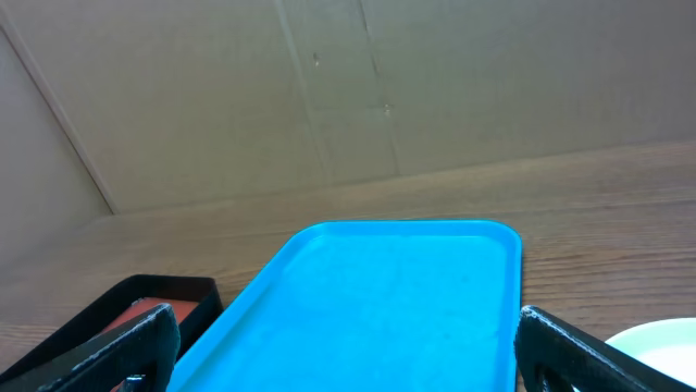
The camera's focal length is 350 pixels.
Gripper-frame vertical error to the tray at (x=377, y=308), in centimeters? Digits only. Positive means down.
18.0
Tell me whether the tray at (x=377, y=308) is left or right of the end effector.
right
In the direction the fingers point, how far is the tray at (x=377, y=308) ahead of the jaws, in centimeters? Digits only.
20.3
